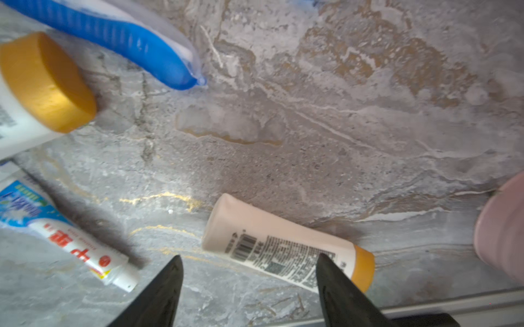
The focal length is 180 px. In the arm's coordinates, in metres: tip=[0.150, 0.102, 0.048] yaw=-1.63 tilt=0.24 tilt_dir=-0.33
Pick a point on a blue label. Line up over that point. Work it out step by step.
Blue label: pixel (35, 205)
Going straight down, the gripper lands at: (251, 245)
Gap right in the image ≈ -0.131 m
Gap up in the image ≈ 0.019 m
Image right, in the arm's axes = (cos(yaw), sin(yaw)) = (cos(-1.63), sin(-1.63)) = (-0.059, -0.998)
Image up, in the arm's axes = (-sin(yaw), cos(yaw)) = (0.998, -0.059)
Move = gap right * image right + gap up * image up = -0.131 * (-0.059, -0.998) + 0.019 * (0.998, -0.059) = (0.027, 0.130) m
Goal = tip + move = (0.150, 0.102) + (0.027, 0.130) = (0.177, 0.232) m
Length of the move = sqrt(0.027^2 + 0.130^2) = 0.133 m
Already lined up (within 0.02 m)? 0.133 >= 0.02, so no
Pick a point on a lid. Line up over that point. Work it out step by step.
Lid: pixel (126, 281)
Going straight down, the gripper lands at: (251, 245)
Gap right in the image ≈ -0.086 m
Gap up in the image ≈ -0.036 m
Image right, in the arm's axes = (cos(yaw), sin(yaw)) = (cos(-1.63), sin(-1.63)) = (-0.059, -0.998)
Image up, in the arm's axes = (-sin(yaw), cos(yaw)) = (0.998, -0.059)
Move = gap right * image right + gap up * image up = -0.086 * (-0.059, -0.998) + (-0.036) * (0.998, -0.059) = (-0.031, 0.088) m
Goal = tip + move = (0.150, 0.102) + (-0.031, 0.088) = (0.119, 0.190) m
Length of the move = sqrt((-0.031)^2 + 0.088^2) = 0.093 m
Already lined up (within 0.02 m)? 0.093 >= 0.02, so no
